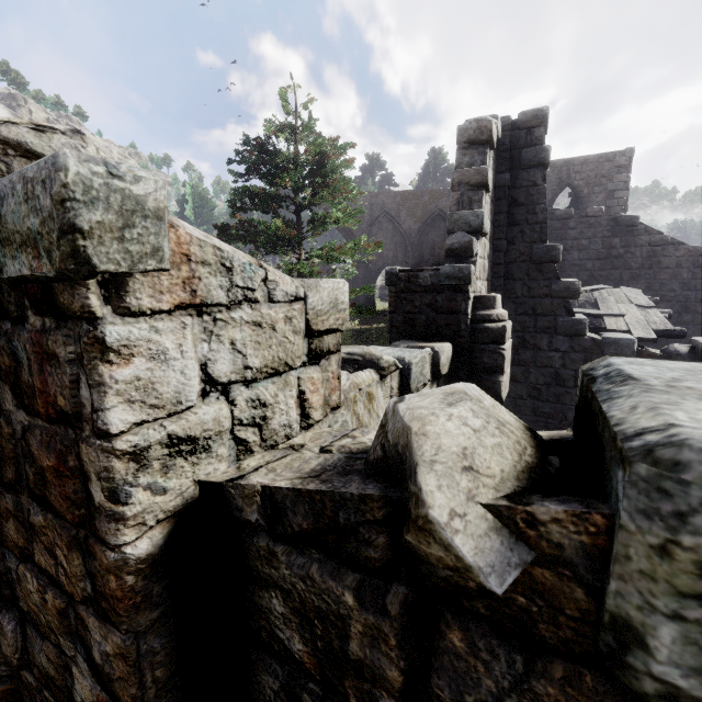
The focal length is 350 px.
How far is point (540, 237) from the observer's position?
30.1 feet

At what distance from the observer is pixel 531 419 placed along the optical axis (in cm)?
999

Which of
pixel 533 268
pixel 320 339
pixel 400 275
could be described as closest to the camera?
pixel 320 339

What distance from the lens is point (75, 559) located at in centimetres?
118

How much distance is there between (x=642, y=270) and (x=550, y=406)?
34.6 feet

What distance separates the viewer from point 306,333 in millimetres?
1732

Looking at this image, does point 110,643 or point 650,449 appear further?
point 110,643

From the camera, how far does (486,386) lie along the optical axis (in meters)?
5.43

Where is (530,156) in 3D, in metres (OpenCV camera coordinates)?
(4.57, -4.96, 8.95)

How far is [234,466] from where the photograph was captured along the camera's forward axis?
4.55ft

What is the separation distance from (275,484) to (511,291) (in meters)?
10.0

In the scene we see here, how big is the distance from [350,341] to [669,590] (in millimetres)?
20846

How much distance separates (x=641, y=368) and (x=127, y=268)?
4.93 feet

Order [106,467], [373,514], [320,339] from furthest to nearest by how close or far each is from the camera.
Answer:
[320,339] → [106,467] → [373,514]

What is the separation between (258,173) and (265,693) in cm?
1477

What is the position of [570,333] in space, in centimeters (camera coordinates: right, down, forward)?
(571, -44, 912)

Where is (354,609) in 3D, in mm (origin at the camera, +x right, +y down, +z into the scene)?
(11, 728, 989)

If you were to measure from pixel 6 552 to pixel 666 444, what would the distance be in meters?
2.36

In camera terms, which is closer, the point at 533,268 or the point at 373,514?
the point at 373,514

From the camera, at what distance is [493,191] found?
8.78 m

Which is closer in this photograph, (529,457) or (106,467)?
(529,457)

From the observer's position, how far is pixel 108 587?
1097mm

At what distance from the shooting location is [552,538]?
2.31 ft
